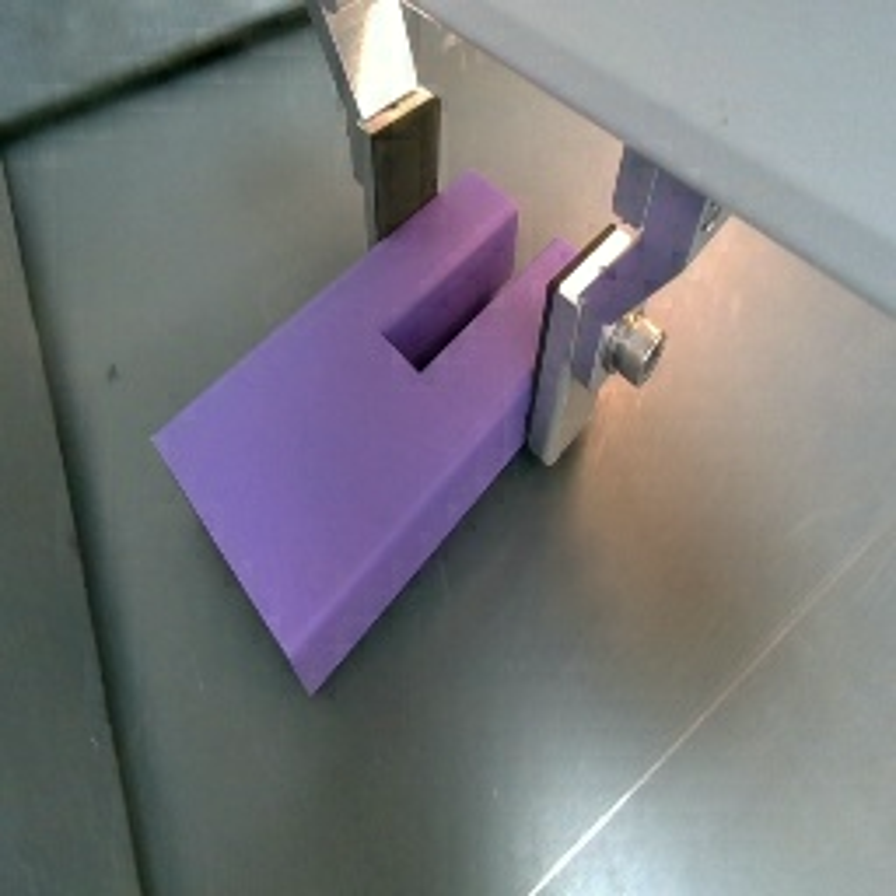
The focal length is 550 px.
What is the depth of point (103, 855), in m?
0.10
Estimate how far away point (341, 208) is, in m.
0.19
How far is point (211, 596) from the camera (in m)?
0.13
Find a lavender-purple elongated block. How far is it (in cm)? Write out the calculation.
Location: (337, 456)
Edge pixels: (231, 568), (553, 246)
Apparent size = sqrt((553 - 231)^2 + (568 - 246)^2) = 455 px
Physical size: about 10.0 cm
Depth = focal length * physical size / apparent size = 550 * 10.0 / 455 = 12.1 cm
